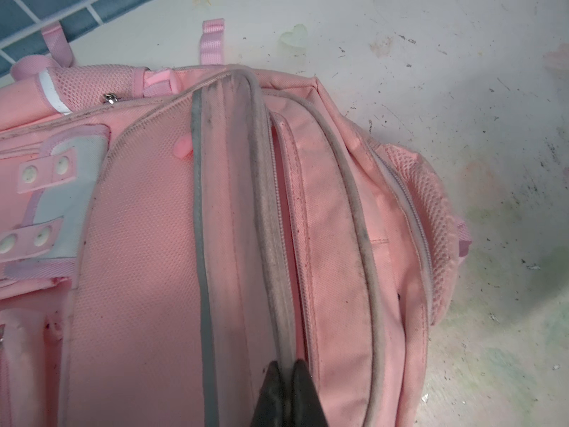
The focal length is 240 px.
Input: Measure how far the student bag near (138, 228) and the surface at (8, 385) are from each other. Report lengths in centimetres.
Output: About 11.4 centimetres.
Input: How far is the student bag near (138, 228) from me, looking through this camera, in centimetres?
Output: About 15.4 centimetres.
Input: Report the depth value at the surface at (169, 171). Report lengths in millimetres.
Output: About 168 millimetres.
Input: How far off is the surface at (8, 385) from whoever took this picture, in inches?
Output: About 5.3 inches.
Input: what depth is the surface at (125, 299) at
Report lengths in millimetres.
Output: About 142 millimetres.
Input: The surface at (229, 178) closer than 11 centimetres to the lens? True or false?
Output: False.
